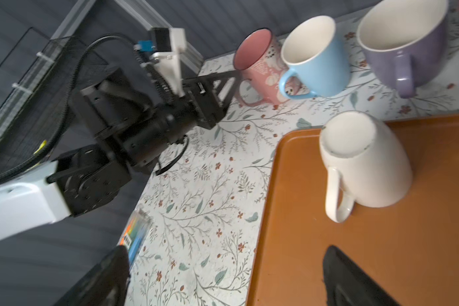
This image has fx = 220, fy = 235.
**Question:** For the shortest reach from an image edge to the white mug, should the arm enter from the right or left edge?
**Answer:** Right.

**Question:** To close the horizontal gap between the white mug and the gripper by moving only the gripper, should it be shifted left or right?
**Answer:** Right.

